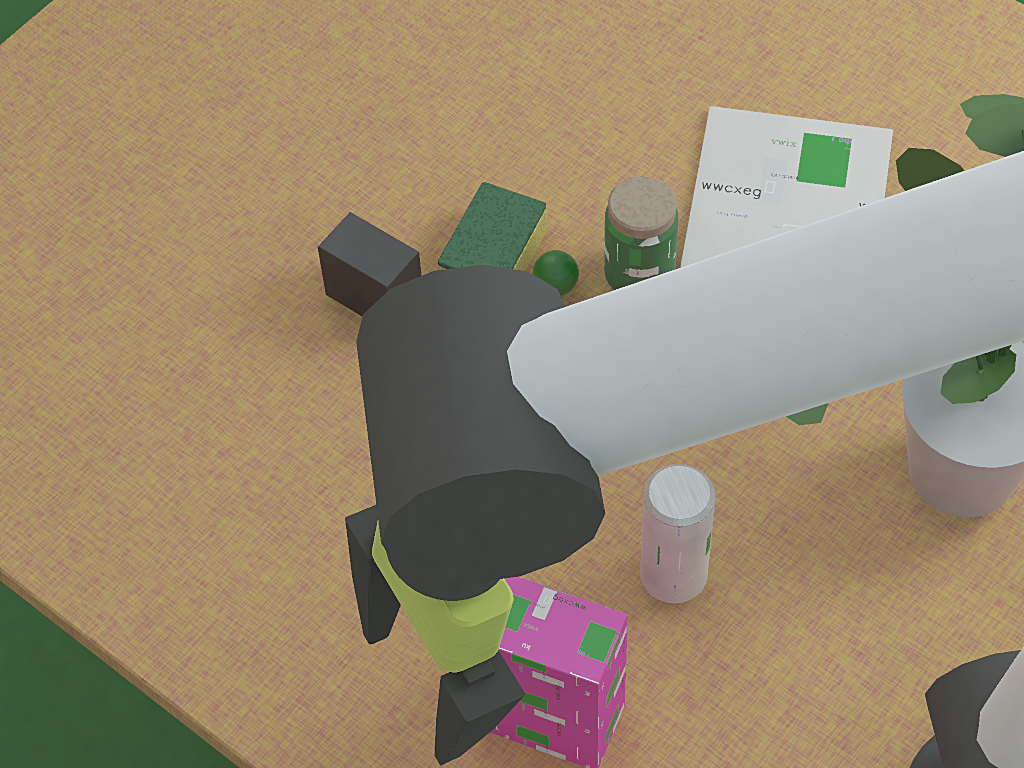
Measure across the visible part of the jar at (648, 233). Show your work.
Physical size ~ 5.9 cm
Opposite edges: (605, 232), (677, 234)
Apparent size = sqrt((677 - 605)**2 + (234 - 232)**2) = 72 px
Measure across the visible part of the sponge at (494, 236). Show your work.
Physical size ~ 6.9 cm
Opposite edges: (461, 219), (532, 257)
Apparent size = sqrt((532 - 461)**2 + (257 - 219)**2) = 81 px
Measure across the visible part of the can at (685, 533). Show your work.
Physical size ~ 5.2 cm
Opposite edges: (642, 532), (711, 535)
Apparent size = sqrt((711 - 642)**2 + (535 - 532)**2) = 69 px
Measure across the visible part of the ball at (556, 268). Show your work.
Physical size ~ 3.8 cm
Opposite edges: (540, 256), (576, 283)
Apparent size = sqrt((576 - 540)**2 + (283 - 256)**2) = 45 px
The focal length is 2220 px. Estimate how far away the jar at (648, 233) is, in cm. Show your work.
Distance from the camera = focal length * physical size / apparent size = 2220 * 5.9 / 72 = 181.9 cm
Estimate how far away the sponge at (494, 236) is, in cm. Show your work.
Distance from the camera = focal length * physical size / apparent size = 2220 * 6.9 / 81 = 189.1 cm
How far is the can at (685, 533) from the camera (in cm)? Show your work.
Distance from the camera = focal length * physical size / apparent size = 2220 * 5.2 / 69 = 167.3 cm
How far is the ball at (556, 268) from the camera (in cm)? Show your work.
Distance from the camera = focal length * physical size / apparent size = 2220 * 3.8 / 45 = 187.5 cm
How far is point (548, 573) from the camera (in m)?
1.762
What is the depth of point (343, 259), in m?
1.844
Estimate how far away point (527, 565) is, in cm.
109.0
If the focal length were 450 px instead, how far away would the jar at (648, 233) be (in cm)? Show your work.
Distance from the camera = focal length * physical size / apparent size = 450 * 5.9 / 72 = 36.9 cm
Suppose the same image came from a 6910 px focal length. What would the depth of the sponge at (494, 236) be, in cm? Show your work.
Distance from the camera = focal length * physical size / apparent size = 6910 * 6.9 / 81 = 588.6 cm
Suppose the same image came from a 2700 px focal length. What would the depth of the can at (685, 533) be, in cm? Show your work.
Distance from the camera = focal length * physical size / apparent size = 2700 * 5.2 / 69 = 203.5 cm
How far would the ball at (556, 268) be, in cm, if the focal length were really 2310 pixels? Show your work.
Distance from the camera = focal length * physical size / apparent size = 2310 * 3.8 / 45 = 195.1 cm
